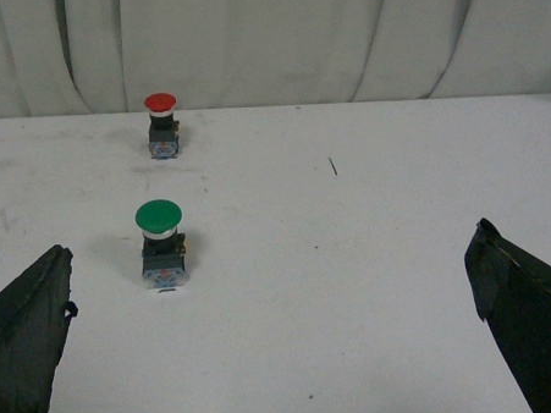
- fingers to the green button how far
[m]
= 0.310
